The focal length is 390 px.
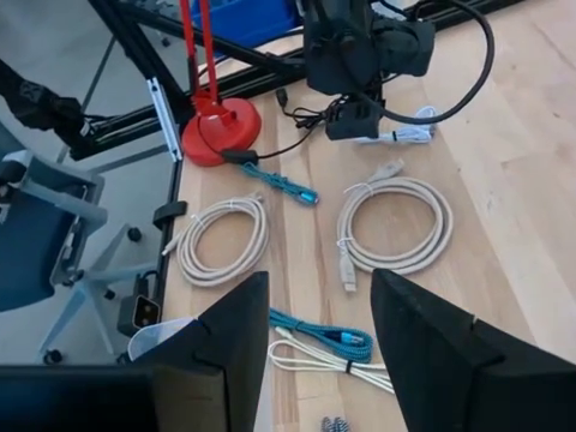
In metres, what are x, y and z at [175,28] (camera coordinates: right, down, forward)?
(-0.182, -0.303, 0.624)

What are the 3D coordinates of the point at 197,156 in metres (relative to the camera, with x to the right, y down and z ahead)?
(-0.155, -0.102, 0.664)

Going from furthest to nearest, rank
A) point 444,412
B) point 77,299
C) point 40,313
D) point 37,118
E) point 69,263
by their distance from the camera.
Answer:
point 40,313 > point 77,299 > point 69,263 > point 37,118 > point 444,412

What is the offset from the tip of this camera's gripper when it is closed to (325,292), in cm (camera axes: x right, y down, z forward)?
(3.6, 7.1, 35.1)

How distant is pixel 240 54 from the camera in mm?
680

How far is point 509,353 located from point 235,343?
0.044 metres

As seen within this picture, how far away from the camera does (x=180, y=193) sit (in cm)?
65.3

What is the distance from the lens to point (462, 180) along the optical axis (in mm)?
482

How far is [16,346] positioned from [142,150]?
3.985 feet

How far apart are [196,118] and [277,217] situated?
0.922 feet

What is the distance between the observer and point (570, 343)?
0.349 meters

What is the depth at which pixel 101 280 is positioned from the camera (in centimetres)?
156.3

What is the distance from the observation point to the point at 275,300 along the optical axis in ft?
1.564

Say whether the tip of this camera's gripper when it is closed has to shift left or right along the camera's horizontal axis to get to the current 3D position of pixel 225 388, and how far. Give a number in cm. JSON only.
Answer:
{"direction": "left", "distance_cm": 1.8}

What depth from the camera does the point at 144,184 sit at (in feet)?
6.938

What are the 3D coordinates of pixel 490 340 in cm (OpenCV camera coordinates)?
(3.4, 2.1, 6.6)

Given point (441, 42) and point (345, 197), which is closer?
point (345, 197)

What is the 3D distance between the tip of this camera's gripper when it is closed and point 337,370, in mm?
326

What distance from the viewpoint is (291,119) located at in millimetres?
661

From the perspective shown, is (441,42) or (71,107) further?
(71,107)

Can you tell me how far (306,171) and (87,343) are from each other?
1458 millimetres

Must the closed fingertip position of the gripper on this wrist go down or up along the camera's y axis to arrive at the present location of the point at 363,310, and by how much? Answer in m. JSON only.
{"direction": "down", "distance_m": 0.085}

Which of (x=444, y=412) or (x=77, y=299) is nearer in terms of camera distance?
(x=444, y=412)

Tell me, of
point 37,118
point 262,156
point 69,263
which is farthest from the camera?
point 69,263

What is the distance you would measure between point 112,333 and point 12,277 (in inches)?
19.89

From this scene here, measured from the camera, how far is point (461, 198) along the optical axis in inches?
18.46

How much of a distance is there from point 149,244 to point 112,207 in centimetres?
43.9
